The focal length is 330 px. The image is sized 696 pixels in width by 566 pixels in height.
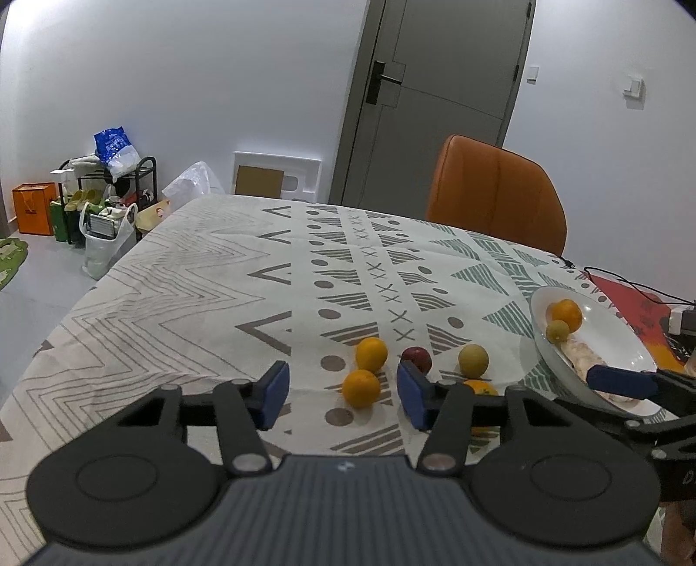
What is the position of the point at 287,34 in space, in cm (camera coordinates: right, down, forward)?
(-28.1, -124.1, 118.7)

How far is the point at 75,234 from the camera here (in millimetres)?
1405

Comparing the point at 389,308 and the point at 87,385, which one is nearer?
the point at 87,385

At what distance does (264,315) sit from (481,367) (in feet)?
0.590

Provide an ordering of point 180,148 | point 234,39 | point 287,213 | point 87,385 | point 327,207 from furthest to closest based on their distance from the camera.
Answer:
point 180,148 > point 234,39 > point 327,207 > point 287,213 > point 87,385

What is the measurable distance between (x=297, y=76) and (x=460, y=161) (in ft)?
3.589

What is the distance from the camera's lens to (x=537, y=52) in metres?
1.123

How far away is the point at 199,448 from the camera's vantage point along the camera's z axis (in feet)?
0.507

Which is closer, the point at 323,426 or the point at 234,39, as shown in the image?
the point at 323,426

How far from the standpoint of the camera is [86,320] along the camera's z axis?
20.3 cm

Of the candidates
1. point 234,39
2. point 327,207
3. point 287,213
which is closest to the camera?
point 287,213

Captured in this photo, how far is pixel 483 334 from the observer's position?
29.5 centimetres

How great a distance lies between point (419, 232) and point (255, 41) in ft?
4.748

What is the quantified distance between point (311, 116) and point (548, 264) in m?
1.361

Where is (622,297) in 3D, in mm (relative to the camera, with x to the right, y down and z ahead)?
(593, 14, 504)

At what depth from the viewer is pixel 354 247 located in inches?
15.41

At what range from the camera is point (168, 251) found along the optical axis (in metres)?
0.309

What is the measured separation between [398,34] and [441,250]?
1440 mm

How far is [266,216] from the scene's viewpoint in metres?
0.424

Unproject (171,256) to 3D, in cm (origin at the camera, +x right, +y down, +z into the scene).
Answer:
(-18.1, -3.6, 30.3)

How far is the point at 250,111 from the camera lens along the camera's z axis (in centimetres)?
139.8

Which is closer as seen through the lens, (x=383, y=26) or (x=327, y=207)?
(x=327, y=207)

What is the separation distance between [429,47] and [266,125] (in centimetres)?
93.3
